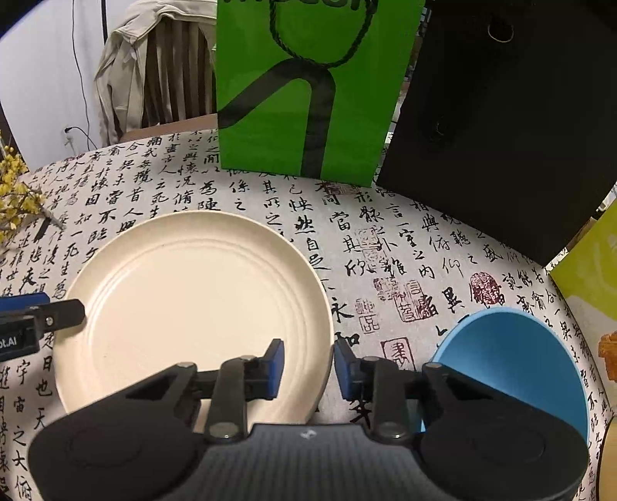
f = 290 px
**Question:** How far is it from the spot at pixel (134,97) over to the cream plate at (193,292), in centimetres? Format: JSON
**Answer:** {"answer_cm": 92.4}

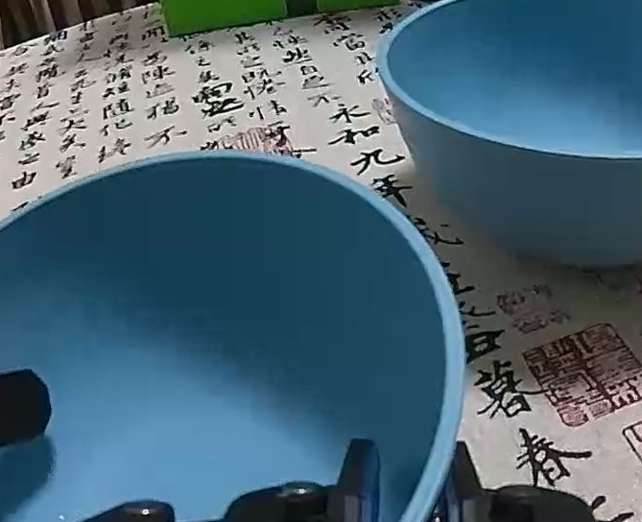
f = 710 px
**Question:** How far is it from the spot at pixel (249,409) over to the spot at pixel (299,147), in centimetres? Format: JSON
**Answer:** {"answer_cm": 19.5}

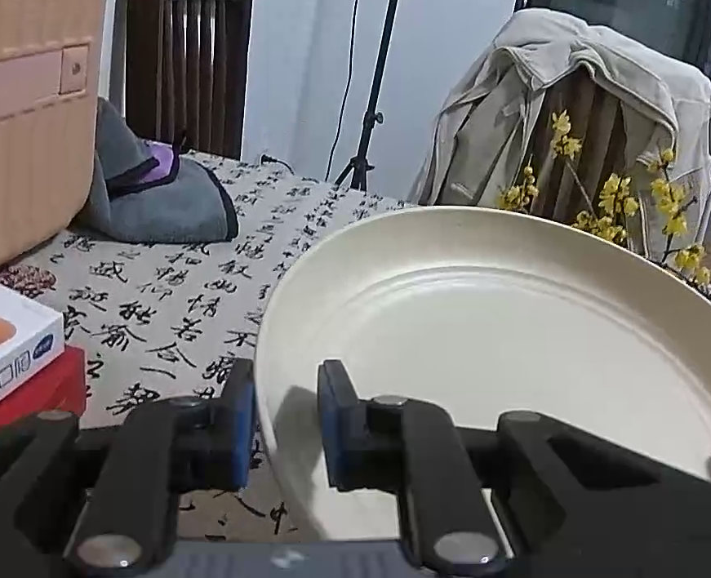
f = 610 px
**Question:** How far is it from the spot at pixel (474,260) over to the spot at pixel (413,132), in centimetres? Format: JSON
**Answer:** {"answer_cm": 165.3}

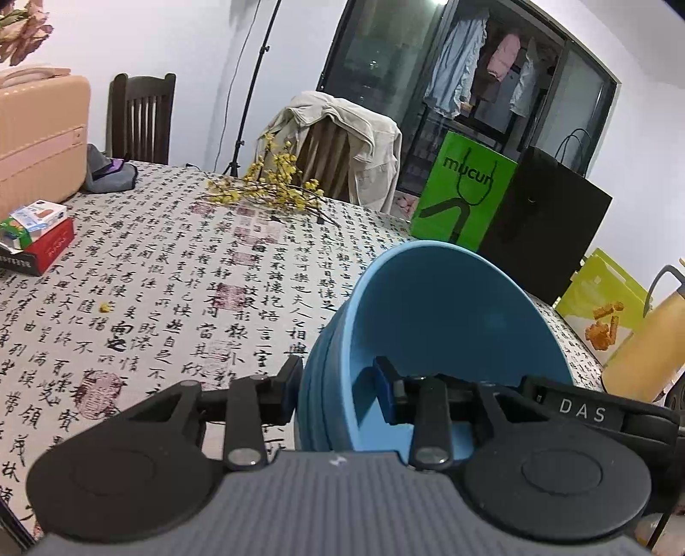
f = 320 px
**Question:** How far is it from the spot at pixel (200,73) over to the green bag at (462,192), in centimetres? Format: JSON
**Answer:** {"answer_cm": 147.3}

